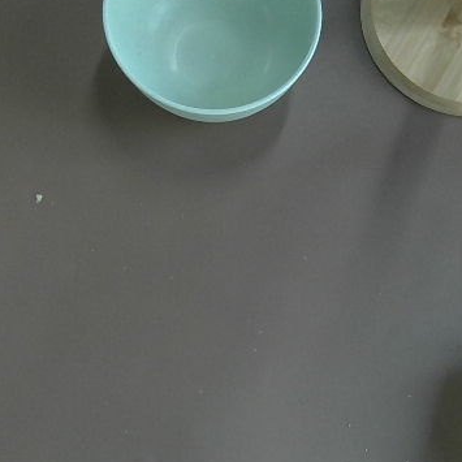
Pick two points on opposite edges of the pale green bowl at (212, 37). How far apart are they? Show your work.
True size ~ 12.8 cm
Edges: (107, 40), (316, 40)
Size in pixels = 316 - 107 = 209 px
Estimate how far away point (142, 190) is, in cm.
40.8
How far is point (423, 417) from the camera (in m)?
0.392
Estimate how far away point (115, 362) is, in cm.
39.0
